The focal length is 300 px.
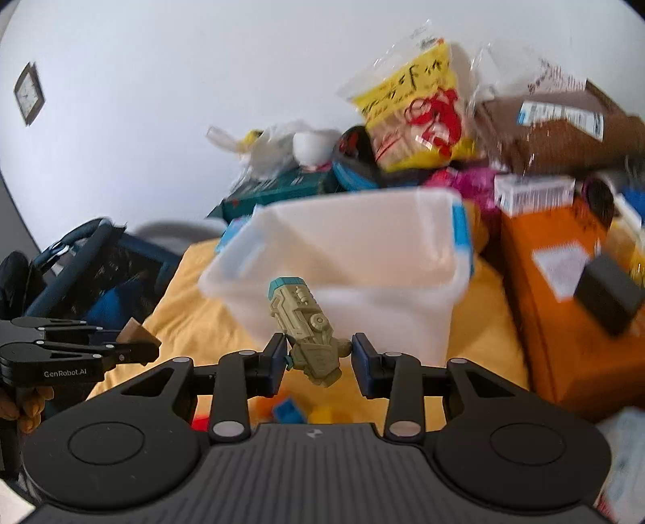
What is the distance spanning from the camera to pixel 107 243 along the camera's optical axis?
65.0 cm

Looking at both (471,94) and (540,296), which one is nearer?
(540,296)

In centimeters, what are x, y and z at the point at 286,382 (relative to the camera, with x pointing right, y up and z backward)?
(-3.9, -12.8, -32.7)

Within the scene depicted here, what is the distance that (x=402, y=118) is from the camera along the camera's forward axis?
1.574 ft

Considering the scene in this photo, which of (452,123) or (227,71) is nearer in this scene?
(452,123)

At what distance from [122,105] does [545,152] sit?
108.9cm

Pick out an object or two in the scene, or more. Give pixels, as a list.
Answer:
- teal cap [285,281]

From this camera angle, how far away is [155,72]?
2.061 feet

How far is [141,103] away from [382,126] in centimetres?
73.4

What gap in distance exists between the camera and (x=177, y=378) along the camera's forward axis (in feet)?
0.244

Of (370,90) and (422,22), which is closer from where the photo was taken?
(422,22)

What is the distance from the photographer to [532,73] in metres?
0.365

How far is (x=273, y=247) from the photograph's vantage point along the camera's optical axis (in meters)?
0.414

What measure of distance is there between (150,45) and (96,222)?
0.622 metres

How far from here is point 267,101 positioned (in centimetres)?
65.3

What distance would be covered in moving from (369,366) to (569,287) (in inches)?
9.42

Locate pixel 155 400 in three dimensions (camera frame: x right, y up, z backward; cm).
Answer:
(-4.0, -3.2, -6.1)

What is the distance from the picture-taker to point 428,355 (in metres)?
0.266
